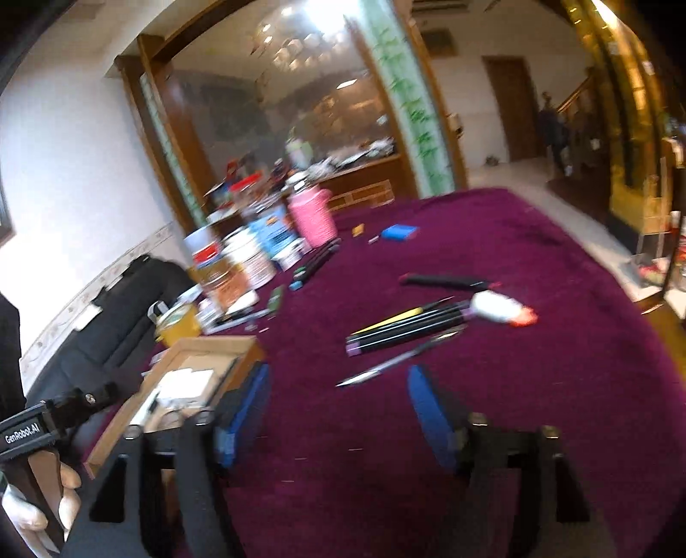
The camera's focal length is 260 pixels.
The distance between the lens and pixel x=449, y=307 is 29.7 cm.
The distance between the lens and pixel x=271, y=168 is 142.2 cm.
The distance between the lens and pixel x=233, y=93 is 113.6 cm.
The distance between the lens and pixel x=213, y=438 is 6.8 cm.
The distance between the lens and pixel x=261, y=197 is 57.9 cm.
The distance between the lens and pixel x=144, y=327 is 113.5 cm.
